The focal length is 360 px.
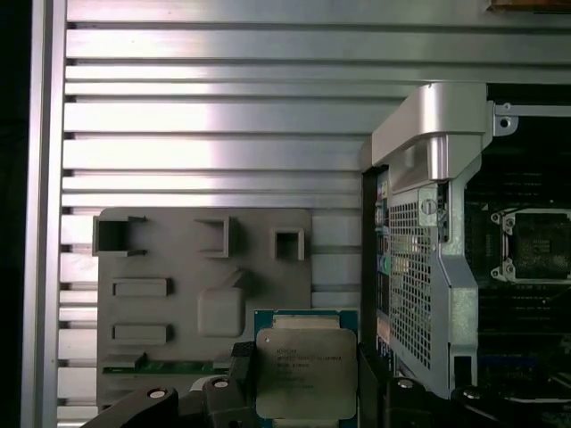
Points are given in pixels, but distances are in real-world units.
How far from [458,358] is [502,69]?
0.33 meters

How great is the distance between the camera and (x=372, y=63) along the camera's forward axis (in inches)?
14.87

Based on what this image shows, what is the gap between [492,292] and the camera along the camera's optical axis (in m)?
0.35

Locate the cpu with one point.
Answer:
(306, 374)

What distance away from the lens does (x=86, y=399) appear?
1.191ft

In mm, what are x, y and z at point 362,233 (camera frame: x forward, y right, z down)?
(353, 79, 15)

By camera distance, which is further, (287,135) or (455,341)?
(287,135)

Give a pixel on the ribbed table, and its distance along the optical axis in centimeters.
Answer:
[223,116], 37.5 centimeters

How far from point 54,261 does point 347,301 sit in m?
0.31

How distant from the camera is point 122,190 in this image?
372mm

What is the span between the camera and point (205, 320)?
0.731 ft

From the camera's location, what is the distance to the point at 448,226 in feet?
0.71

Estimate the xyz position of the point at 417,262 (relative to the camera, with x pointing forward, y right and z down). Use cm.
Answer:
(25.1, 9.5, 3.2)

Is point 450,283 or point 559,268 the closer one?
point 450,283

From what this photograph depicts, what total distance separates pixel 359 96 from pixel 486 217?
17.9cm

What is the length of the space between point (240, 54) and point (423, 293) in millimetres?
300

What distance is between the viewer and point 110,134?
0.38 metres

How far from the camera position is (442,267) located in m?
0.21

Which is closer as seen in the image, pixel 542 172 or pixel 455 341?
pixel 455 341
